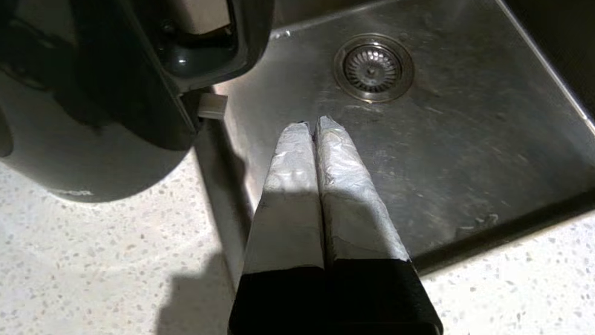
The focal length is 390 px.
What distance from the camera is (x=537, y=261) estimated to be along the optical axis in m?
0.262

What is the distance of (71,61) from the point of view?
154 millimetres

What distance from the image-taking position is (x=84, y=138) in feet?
0.636

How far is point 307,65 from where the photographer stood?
578 mm

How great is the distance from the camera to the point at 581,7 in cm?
50.9

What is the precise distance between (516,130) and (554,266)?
0.335 meters

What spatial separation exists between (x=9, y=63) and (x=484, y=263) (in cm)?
27.5

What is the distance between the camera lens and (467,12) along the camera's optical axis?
0.619 meters

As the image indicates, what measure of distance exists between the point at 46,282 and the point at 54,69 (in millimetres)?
159

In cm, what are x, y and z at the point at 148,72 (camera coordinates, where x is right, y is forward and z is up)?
(-7.3, 18.9, 4.7)

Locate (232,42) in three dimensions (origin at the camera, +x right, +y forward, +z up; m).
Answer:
(-0.032, 0.189, 0.061)

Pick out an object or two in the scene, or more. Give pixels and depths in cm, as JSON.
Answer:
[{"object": "drain", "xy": [373, 66], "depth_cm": 58.4}, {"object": "kettle", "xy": [41, 113], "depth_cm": 16.9}]

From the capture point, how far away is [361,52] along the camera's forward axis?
59.2 centimetres

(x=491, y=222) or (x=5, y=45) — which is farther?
(x=491, y=222)

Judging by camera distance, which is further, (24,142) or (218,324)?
(218,324)

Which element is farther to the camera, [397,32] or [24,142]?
[397,32]

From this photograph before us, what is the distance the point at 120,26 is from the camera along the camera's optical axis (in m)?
0.159

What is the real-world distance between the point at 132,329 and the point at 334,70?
44.4 centimetres
